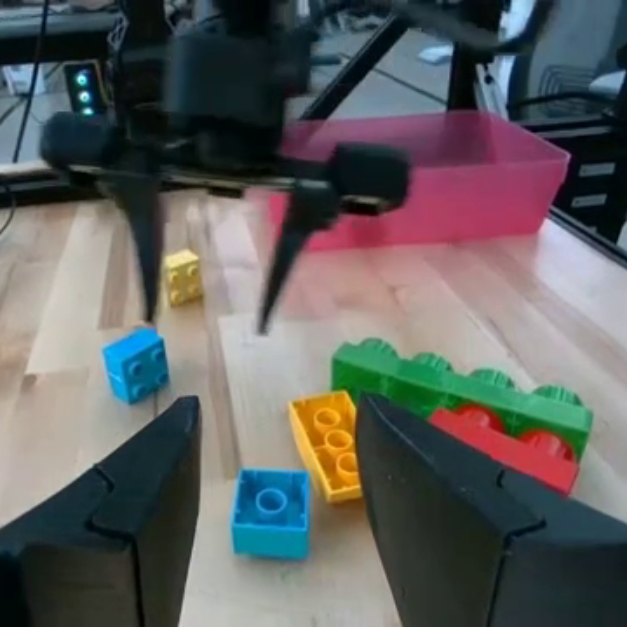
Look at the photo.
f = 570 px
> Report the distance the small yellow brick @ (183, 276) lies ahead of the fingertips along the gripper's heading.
31 centimetres
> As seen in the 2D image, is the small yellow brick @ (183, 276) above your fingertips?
Yes
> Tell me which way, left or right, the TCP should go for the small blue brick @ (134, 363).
Left
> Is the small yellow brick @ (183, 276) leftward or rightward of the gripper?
Left
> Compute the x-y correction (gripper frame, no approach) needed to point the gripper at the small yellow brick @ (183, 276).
Left 5 centimetres, then down 6 centimetres
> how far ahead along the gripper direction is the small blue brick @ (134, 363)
20 centimetres
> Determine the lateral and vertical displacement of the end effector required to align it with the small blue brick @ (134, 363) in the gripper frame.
Left 7 centimetres, then down 8 centimetres
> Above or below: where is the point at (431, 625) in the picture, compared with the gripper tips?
Below
